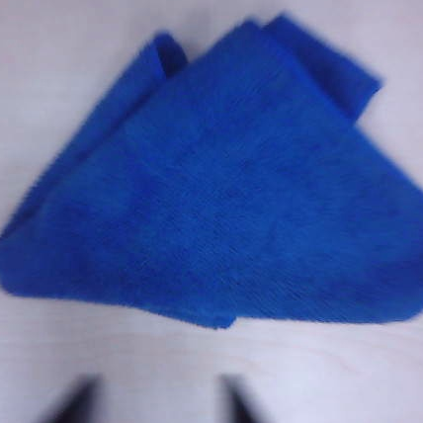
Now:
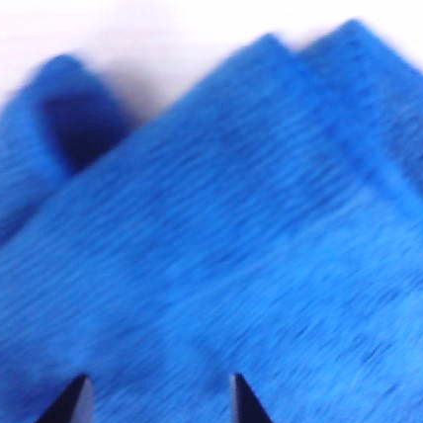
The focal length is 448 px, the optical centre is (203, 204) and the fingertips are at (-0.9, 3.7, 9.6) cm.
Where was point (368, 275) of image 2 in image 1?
[303, 134]
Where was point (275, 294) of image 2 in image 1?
[259, 141]
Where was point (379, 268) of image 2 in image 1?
[307, 130]
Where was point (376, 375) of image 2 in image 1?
[315, 195]
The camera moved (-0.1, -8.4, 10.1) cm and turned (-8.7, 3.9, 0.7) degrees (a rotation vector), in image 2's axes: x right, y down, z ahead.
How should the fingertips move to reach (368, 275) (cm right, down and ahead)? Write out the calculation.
Match in image 1: (303, 134)
Lens distortion: small
With the camera's turn undone = (303, 134) rotated by (8.7, -3.9, -0.7) degrees = (273, 62)
Shift in y = 62 - 275 = -213 px
Pixels from centre = 62 - 204 = -142 px
Depth = (focal length × move down - pixels from centre × move ahead) / shift = (448 × (-8.4) - (-142) × 10.1) / (-213) = (-3763.2 - (-1434.2)) / (-213) = -2329 / (-213) = 10.9 cm
Right of the camera = (x - centre x) × depth / focal length = (368 - 203) × 10.9 / 448 = 4.0 cm
Down from the camera = (y - centre y) × depth / focal length = (275 - 204) × 10.9 / 448 = 1.7 cm
From the fingertips = (right, down, depth) - fingertips = (4.0, 1.7, 10.9) - (-0.9, 3.7, 9.6) = (4.9, -2.0, 1.3) cm
Would closing now pinch that exact spot? no
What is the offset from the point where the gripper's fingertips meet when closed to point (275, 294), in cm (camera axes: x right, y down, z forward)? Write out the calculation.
Match in image 1: (259, 141)
Lens distortion: small
With the camera's turn undone = (259, 141) rotated by (8.7, -3.9, -0.7) degrees = (228, 70)
Shift in y = 70 - 294 = -224 px
Pixels from centre = 70 - 204 = -134 px
Depth = (focal length × move down - pixels from centre × move ahead) / shift = (448 × (-8.4) - (-134) × 10.1) / (-224) = (-3763.2 - (-1353.4)) / (-224) = -2409.8 / (-224) = 10.8 cm
Right of the camera = (x - centre x) × depth / focal length = (275 - 203) × 10.8 / 448 = 1.7 cm
Down from the camera = (y - centre y) × depth / focal length = (294 - 204) × 10.8 / 448 = 2.2 cm
From the fingertips = (right, down, depth) - fingertips = (1.7, 2.2, 10.8) - (-0.9, 3.7, 9.6) = (2.6, -1.5, 1.2) cm
Would closing now pinch that exact spot? no
